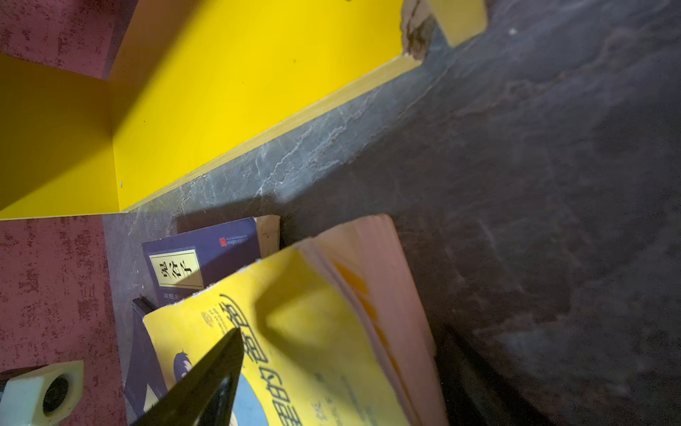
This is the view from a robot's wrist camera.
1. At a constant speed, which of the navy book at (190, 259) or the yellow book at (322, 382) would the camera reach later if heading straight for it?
The navy book.
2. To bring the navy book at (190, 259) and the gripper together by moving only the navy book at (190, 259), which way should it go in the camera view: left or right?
Right.
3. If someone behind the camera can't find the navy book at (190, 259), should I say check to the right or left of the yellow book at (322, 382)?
Left.
